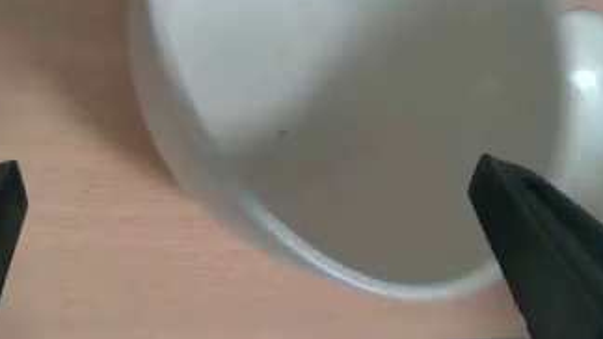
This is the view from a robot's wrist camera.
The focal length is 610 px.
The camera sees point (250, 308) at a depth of 19.7 cm.
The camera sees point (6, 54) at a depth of 16.4 cm.
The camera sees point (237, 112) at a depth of 20.5 cm.
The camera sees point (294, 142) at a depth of 21.4 cm.
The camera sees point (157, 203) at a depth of 18.3 cm.
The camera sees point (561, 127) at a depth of 20.2 cm.
